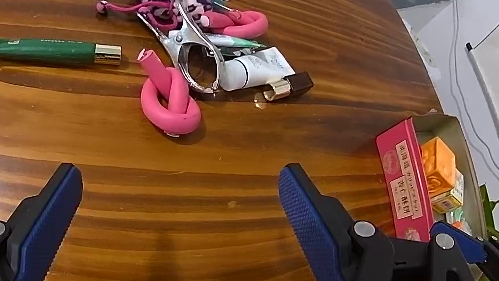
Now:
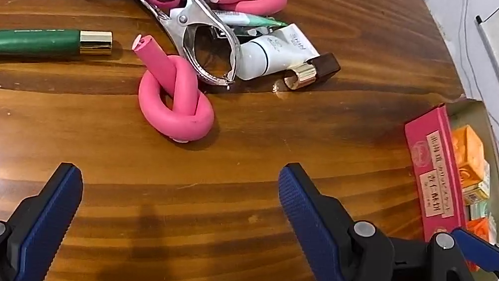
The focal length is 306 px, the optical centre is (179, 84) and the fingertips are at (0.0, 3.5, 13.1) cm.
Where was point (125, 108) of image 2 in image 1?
[128, 108]
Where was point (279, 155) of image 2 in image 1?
[256, 154]
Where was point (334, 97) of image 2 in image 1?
[308, 110]
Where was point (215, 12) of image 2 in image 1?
[205, 34]
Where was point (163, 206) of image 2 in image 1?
[155, 187]
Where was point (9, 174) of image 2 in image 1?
[29, 154]
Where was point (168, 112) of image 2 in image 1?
[164, 110]
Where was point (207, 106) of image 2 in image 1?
[196, 108]
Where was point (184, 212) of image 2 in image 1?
[172, 194]
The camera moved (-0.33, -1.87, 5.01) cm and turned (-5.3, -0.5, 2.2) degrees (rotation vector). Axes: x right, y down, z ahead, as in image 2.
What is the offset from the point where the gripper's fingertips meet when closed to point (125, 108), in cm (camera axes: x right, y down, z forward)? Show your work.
Match in image 1: (128, 108)
Lens distortion: small
With the camera's turn undone = (128, 108) rotated by (5.3, 0.5, -2.2) degrees = (131, 82)
Disparity in y = 82 − 108 = -26 px
Pixels from centre = 82 − 84 = -2 px
Depth = (focal length × move down − pixels from centre × move ahead) ÷ disparity = (306 × (-1.87) − (-2) × 5.01) ÷ (-26) = (-572.22 − (-10.02)) ÷ (-26) = -562.2 ÷ (-26) = 21.6 cm
Right of the camera = (x − centre x) × depth ÷ focal length = (125 − 179) × 21.6 ÷ 306 = -3.8 cm
Down from the camera = (y − centre y) × depth ÷ focal length = (108 − 84) × 21.6 ÷ 306 = 1.7 cm
Offset = (right, down, depth) − fingertips = (-3.8, 1.7, 21.6) − (0.0, 3.5, 13.1) = (-3.8, -1.8, 8.5) cm
If I closed now, would that point be between the fingertips? no
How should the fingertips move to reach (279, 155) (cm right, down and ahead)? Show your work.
Match in image 1: (256, 154)
Lens distortion: small
With the camera's turn undone = (256, 154) rotated by (5.3, 0.5, -2.2) degrees = (260, 122)
Disparity in y = 122 − 155 = -33 px
Pixels from centre = 122 − 84 = 38 px
Depth = (focal length × move down − pixels from centre × move ahead) ÷ disparity = (306 × (-1.87) − 38 × 5.01) ÷ (-33) = (-572.22 − 190.38) ÷ (-33) = -762.6 ÷ (-33) = 23.1 cm
Right of the camera ≈ 7.9 cm
Down from the camera ≈ 5.6 cm
Offset = (right, down, depth) − fingertips = (7.9, 5.6, 23.1) − (0.0, 3.5, 13.1) = (7.9, 2.1, 10.0) cm
If I closed now, would that point be between the fingertips? no
